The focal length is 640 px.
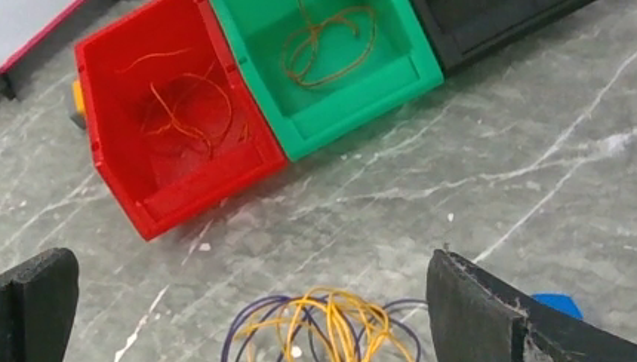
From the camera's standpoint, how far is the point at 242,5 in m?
0.544

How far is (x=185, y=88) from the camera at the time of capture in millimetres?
562

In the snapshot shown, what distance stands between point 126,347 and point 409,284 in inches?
8.08

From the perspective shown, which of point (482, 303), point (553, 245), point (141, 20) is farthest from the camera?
point (141, 20)

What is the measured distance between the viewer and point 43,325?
0.127 metres

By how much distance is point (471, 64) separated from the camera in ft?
1.472

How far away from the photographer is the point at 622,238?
0.380 meters

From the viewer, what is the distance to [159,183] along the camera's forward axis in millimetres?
514

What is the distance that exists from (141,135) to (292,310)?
21.6 centimetres

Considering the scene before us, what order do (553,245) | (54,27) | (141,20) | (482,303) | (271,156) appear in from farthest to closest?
1. (54,27)
2. (141,20)
3. (271,156)
4. (553,245)
5. (482,303)

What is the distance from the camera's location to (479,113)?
456mm

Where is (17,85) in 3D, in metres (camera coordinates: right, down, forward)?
(-0.320, -0.101, 0.660)

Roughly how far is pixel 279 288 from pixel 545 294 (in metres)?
0.168

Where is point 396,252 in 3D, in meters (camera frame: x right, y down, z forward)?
(0.049, 0.047, 0.421)

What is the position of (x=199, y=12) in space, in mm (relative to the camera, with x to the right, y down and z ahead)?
(-100, -139, 528)

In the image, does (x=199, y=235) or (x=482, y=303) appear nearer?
(x=482, y=303)

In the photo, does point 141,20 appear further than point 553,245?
Yes

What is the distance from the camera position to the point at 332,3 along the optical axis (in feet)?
1.832

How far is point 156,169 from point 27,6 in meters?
0.259

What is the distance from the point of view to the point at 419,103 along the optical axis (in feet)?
1.566

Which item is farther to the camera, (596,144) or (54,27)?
(54,27)

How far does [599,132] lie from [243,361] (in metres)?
0.270

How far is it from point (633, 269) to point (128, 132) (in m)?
0.373
